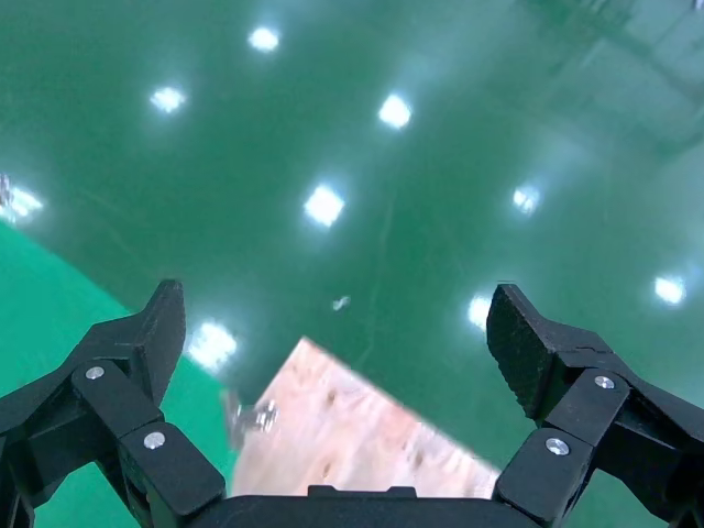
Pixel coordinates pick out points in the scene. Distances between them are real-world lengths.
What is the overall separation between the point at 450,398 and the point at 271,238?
0.359 metres

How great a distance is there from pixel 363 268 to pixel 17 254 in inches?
19.52

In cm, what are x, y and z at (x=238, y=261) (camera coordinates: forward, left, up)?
(70.6, 17.1, 0.4)

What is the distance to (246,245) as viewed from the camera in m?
0.723

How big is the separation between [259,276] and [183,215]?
6.01 inches

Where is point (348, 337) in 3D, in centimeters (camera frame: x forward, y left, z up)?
(70.5, 0.7, -10.7)

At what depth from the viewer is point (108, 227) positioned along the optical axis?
66.7 cm

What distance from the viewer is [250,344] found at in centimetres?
64.9

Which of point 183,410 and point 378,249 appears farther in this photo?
point 378,249

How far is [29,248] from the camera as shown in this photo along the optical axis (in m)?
0.613

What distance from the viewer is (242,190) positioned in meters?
0.772

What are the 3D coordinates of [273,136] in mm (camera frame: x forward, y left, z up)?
(850, 142, 227)

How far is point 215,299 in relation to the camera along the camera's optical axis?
2.180ft

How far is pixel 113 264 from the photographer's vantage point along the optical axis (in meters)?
0.640

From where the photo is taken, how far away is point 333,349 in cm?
68.7

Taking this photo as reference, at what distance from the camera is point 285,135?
0.860 meters

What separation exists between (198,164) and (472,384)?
55.2 centimetres

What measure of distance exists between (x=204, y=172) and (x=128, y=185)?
0.120 metres

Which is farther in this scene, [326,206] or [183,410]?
[326,206]

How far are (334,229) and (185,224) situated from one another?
238mm
